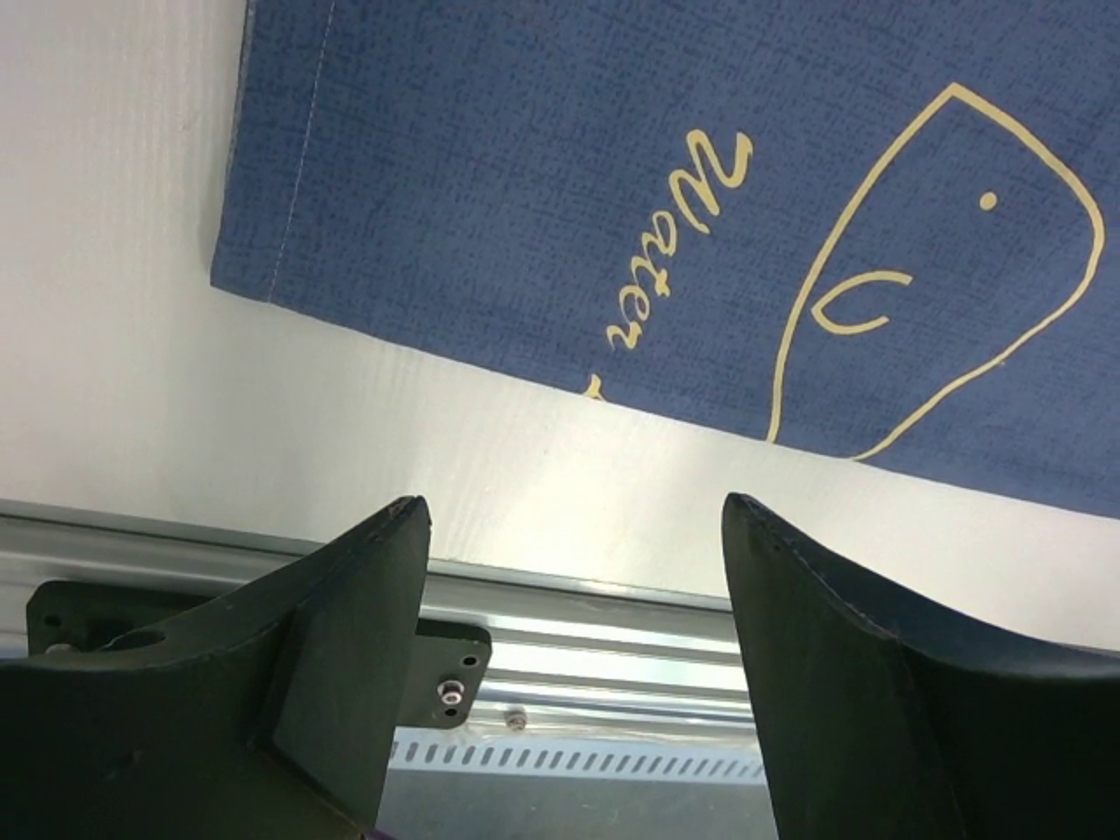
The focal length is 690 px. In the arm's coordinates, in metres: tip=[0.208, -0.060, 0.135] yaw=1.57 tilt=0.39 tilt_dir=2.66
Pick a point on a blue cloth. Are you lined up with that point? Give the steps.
Blue cloth: at (807, 226)
Going straight down, the gripper lands at: (516, 311)
Gap right in the image ≈ 0.110 m
Gap up in the image ≈ 0.025 m
Image right, in the arm's axes = (cos(yaw), sin(yaw)) = (cos(1.57), sin(1.57)) = (0.001, 1.000)
Image up, in the arm's axes = (-sin(yaw), cos(yaw)) = (-1.000, 0.001)
Move = gap right × image right + gap up × image up = 0.110 × (0.001, 1.000) + 0.025 × (-1.000, 0.001) = (-0.025, 0.110) m
Goal = tip + move = (0.208, -0.060) + (-0.025, 0.110) = (0.183, 0.050) m
Length of the move = √((-0.025)² + 0.110²) = 0.113 m
Lined up (within 0.02 m)? 0.113 ≥ 0.02, so no
